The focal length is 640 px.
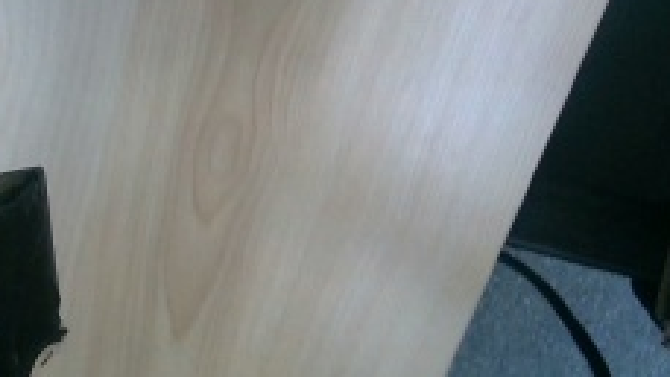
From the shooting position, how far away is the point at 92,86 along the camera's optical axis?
247mm

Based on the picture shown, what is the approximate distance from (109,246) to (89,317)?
35mm

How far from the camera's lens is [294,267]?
10.80 inches

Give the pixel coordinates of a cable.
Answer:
(592, 360)

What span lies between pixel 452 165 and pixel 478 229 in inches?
1.23

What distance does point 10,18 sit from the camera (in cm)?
23.7

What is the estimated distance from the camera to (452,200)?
0.886 ft

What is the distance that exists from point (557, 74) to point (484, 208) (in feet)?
0.203

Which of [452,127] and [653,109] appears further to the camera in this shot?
[653,109]

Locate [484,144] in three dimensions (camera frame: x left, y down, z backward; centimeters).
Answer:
(-6.1, -1.8, -26.4)

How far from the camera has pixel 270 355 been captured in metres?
0.286

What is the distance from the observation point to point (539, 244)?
0.458 m

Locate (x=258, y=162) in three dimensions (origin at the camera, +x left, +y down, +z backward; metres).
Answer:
(0.031, -0.011, -0.260)

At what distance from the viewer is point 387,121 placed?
258 mm

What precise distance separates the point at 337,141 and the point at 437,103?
4.3cm

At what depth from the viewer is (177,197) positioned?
26.2 cm

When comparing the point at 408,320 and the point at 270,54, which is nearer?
the point at 270,54

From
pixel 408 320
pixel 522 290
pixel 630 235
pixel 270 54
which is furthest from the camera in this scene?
pixel 522 290
